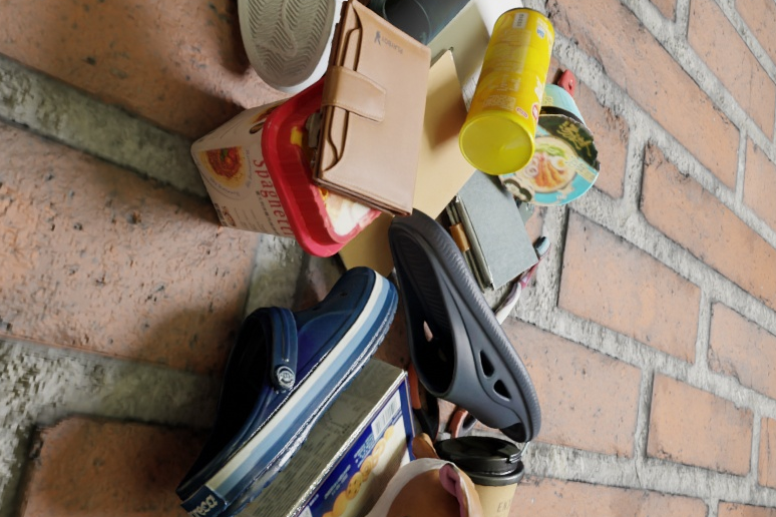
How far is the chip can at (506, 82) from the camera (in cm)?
93.2
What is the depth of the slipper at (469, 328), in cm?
86.0
